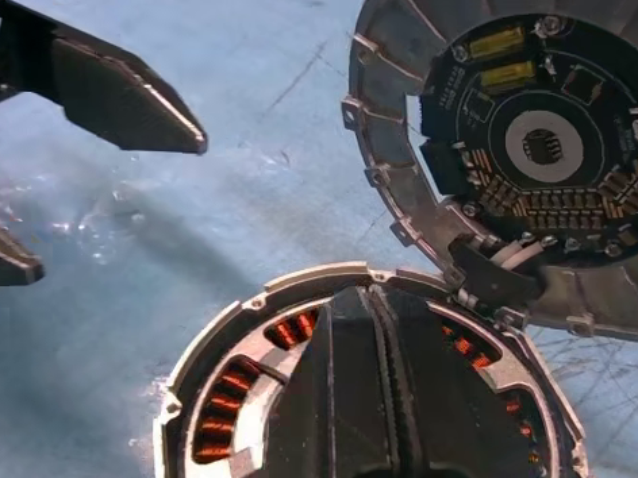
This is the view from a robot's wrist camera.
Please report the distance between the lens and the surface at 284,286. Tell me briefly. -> Depth: 14 centimetres.
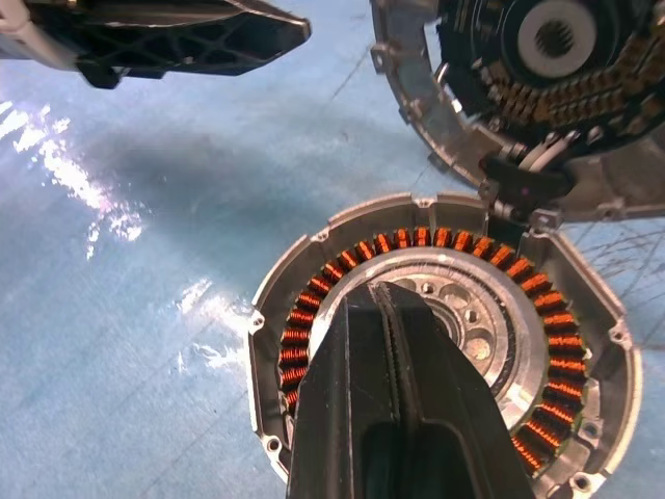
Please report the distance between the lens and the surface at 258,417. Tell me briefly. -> Depth: 10 centimetres.
